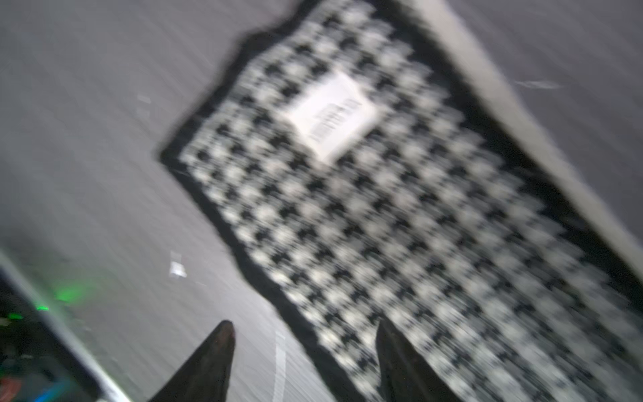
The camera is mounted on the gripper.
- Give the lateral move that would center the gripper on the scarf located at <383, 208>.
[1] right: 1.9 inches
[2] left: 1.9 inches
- 1
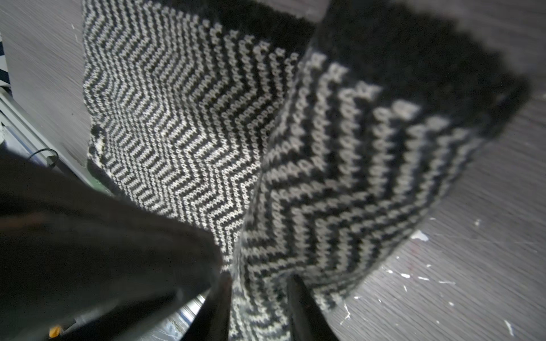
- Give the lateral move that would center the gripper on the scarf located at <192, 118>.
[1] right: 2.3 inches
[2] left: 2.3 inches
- 2
